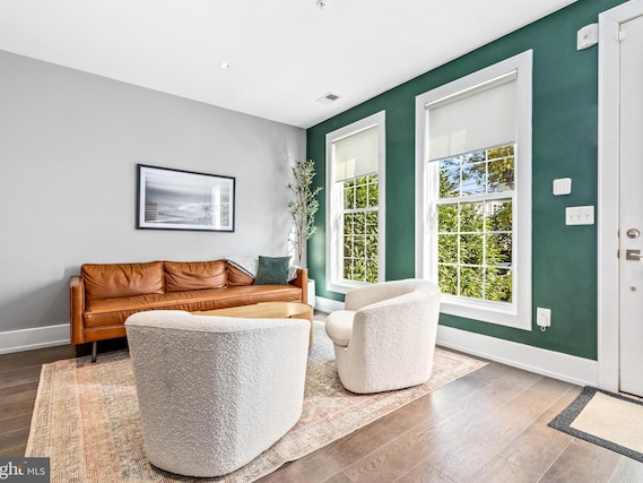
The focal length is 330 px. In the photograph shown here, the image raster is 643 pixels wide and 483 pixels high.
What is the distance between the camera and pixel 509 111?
2.80 m

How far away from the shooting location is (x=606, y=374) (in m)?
2.21

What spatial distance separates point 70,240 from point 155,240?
0.79 meters

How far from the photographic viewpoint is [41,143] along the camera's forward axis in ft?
11.1

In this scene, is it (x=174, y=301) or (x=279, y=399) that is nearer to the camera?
(x=279, y=399)

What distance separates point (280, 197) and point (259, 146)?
2.54ft

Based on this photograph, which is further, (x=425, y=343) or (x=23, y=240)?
(x=23, y=240)

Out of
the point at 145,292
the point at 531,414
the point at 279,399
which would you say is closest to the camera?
the point at 279,399

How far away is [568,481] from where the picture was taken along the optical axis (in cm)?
141

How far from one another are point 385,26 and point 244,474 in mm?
3161

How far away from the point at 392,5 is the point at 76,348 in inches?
156

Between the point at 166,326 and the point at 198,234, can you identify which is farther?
the point at 198,234

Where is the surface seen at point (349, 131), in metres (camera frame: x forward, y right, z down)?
(4.37, 0.38, -1.45)

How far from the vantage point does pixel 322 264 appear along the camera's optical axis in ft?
16.0

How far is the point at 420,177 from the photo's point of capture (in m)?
3.44

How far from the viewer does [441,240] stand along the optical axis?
11.2 feet

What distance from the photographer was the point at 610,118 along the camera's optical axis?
2.21 meters

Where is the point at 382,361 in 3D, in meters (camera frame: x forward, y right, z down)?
(2.19, 0.41, 0.79)

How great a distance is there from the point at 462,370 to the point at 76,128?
4.39 metres

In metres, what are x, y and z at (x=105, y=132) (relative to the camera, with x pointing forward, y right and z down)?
(3.69, -2.34, -1.18)

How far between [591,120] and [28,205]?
4.90 meters

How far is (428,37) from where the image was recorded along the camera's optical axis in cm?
284

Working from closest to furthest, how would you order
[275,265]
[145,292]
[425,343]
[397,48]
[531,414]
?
[531,414] < [425,343] < [397,48] < [145,292] < [275,265]
